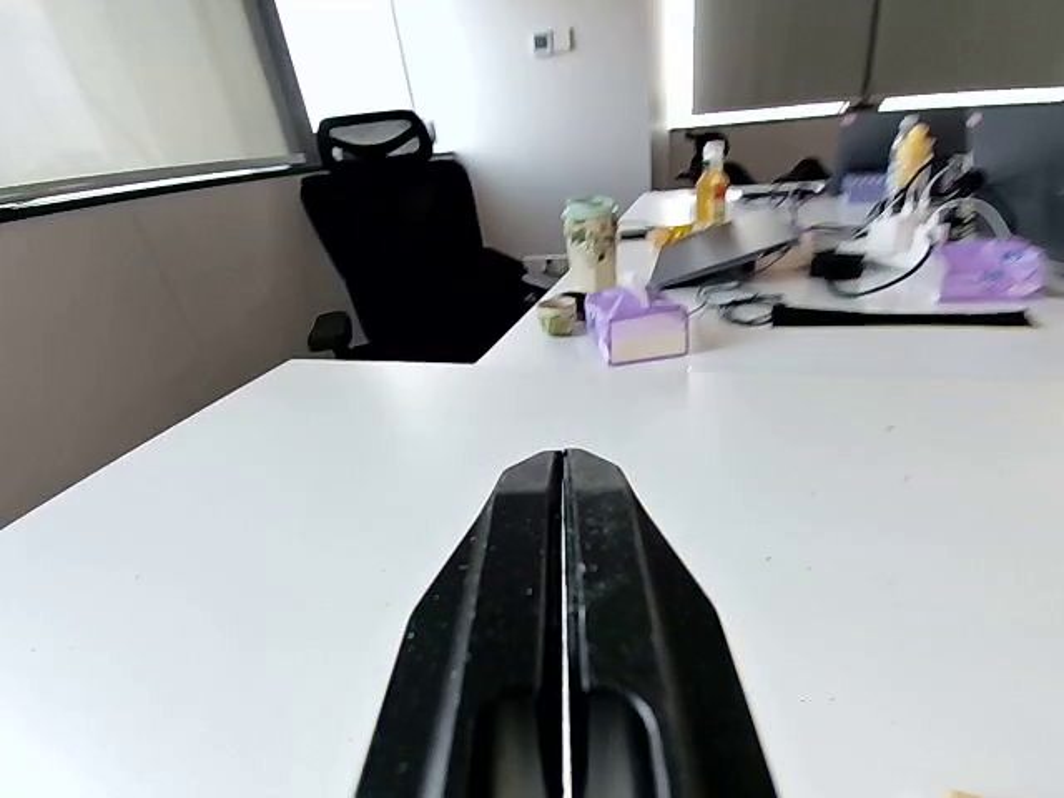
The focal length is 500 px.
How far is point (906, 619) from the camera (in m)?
0.27
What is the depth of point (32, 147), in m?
0.97
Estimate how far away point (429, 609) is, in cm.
6.1
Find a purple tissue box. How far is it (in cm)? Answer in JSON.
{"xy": [634, 325], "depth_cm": 56.3}
